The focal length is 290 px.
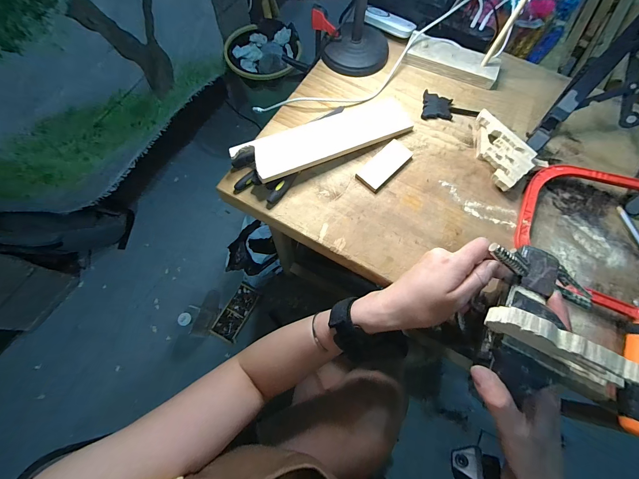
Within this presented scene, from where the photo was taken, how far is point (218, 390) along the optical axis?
0.305 metres

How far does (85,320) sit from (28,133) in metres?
0.565

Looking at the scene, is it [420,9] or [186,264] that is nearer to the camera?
[420,9]

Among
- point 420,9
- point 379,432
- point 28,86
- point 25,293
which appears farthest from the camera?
point 25,293

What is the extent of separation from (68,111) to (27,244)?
0.368m

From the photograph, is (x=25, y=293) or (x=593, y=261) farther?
(x=25, y=293)

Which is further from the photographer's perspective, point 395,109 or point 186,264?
point 186,264

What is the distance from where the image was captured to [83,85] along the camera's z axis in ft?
2.077

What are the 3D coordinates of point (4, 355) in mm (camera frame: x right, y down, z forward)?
(-904, 332, 822)

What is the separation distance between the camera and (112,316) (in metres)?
0.885

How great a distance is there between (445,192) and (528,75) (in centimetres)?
27.4

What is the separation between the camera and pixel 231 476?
0.828 ft

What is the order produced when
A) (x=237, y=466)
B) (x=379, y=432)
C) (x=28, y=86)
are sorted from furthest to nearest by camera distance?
(x=28, y=86), (x=379, y=432), (x=237, y=466)

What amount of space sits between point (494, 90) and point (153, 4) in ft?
2.569

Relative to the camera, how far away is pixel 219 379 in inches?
12.71

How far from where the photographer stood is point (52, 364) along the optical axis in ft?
2.736

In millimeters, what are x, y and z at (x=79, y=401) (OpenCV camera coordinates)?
(-670, 453, 801)

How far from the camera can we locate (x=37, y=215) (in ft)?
2.363

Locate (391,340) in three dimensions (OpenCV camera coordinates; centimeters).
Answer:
(19.4, 27.0, 76.4)

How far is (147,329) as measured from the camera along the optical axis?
2.848 feet

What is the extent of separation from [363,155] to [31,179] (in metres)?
0.732

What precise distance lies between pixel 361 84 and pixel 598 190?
36.1 cm

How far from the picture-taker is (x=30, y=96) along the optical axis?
56.5 cm
